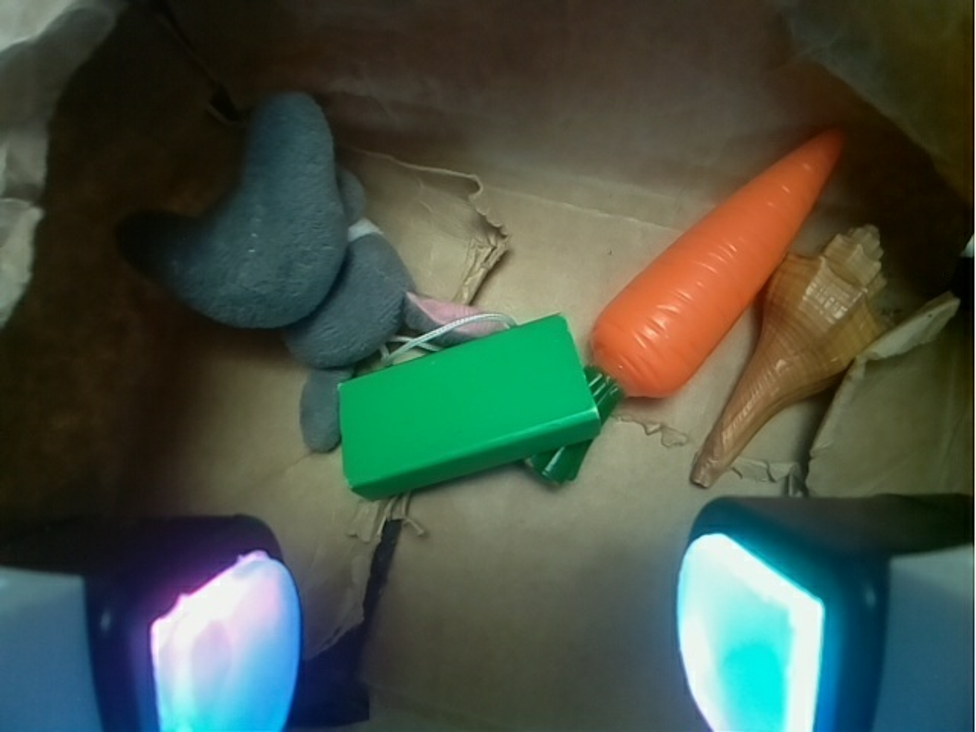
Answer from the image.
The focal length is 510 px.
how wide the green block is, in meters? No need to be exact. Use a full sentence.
The real width of the green block is roughly 0.03 meters.
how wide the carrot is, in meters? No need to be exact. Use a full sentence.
The real width of the carrot is roughly 0.02 meters.
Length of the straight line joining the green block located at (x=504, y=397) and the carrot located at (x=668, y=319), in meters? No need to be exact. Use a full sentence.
distance from the green block located at (x=504, y=397) to the carrot located at (x=668, y=319) is roughly 0.04 meters
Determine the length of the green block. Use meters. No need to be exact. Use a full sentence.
In the real world, the longest dimension of the green block is about 0.06 meters.
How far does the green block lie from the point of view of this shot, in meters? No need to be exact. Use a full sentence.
From where the picture was taken, the green block is about 0.12 meters away.
